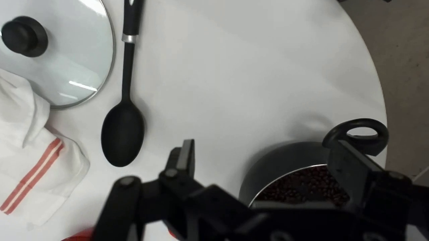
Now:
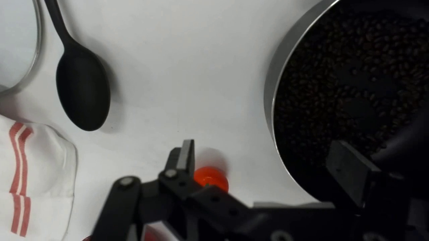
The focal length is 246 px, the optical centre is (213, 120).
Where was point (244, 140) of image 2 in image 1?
hidden
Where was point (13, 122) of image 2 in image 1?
[54, 137]
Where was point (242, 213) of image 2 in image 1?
on the gripper
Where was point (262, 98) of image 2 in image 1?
[242, 181]
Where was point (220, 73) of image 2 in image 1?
[222, 156]
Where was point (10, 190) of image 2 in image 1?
[21, 181]
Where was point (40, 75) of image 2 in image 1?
[88, 106]
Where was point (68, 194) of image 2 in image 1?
[65, 195]
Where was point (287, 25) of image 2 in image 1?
[276, 145]
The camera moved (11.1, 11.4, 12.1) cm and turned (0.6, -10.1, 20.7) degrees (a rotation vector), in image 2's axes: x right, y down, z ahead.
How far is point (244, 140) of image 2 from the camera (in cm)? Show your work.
In image 1: hidden, so can't triangulate
Depth by eye ≈ 37.1 cm
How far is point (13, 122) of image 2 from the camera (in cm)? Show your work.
In image 1: (54, 137)
Lens distortion: small
With the camera's turn undone = (54, 137) rotated by (-0.6, 10.1, -20.7) degrees = (123, 181)
Disparity in x = 123 - 13 = 110 px
Pixels from centre = 123 - 213 = -90 px
Depth = (focal length · move right - pixels from centre · move ahead) / disparity = (246 · 11.1 - (-90) · 12.1) / 110 = (2730.6 - (-1089)) / 110 = 3819.6 / 110 = 34.7 cm
